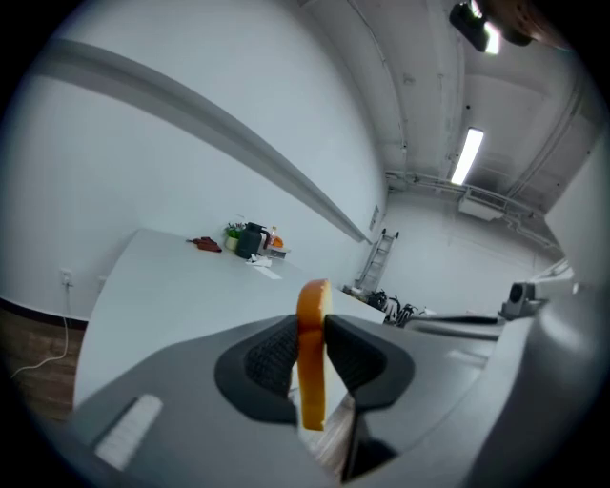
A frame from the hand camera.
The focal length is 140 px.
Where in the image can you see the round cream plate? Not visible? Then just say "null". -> null
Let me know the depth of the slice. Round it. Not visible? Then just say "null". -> 10 centimeters, roughly.
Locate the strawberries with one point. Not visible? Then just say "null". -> null
